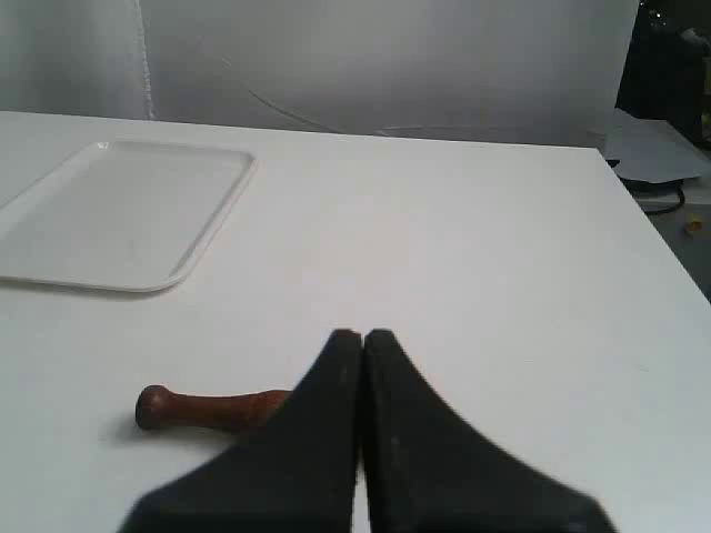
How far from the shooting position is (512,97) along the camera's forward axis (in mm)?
753

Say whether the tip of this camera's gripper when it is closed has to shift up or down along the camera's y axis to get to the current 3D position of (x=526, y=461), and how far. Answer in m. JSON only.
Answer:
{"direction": "down", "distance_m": 0.087}

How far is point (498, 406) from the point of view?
33.9 centimetres

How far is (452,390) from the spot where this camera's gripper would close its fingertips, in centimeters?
24.4

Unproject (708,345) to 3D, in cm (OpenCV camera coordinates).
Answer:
(25.1, 7.1, 39.1)

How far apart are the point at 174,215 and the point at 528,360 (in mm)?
336

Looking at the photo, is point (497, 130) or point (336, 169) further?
point (497, 130)

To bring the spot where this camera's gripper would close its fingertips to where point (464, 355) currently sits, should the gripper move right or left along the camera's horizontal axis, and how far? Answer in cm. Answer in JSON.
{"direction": "right", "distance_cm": 7.4}

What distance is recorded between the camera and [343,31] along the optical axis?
735 millimetres

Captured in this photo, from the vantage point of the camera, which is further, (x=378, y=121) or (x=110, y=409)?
(x=378, y=121)

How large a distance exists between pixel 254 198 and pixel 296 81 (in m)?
0.295

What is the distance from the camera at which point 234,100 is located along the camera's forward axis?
0.806 m

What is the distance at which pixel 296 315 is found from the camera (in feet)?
1.324

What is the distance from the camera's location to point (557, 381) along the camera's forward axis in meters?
0.359

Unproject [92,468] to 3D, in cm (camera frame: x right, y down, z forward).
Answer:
(-14.0, 11.9, 29.6)

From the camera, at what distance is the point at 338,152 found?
650 millimetres

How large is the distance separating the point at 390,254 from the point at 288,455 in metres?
0.409

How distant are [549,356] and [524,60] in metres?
0.484

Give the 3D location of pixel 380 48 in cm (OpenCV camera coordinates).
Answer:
(3.5, -26.5, 73.9)

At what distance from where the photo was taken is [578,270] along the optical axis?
0.464 m

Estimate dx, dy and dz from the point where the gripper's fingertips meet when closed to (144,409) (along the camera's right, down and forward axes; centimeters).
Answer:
(-11.8, 5.7, 18.6)

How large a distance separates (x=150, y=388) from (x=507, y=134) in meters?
0.619

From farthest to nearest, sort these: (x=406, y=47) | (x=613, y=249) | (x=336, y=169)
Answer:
1. (x=406, y=47)
2. (x=336, y=169)
3. (x=613, y=249)

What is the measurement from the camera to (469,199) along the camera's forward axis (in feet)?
1.847

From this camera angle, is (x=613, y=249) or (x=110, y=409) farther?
(x=613, y=249)

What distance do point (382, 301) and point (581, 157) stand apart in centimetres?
38.1

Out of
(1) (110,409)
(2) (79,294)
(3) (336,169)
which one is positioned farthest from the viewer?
(3) (336,169)
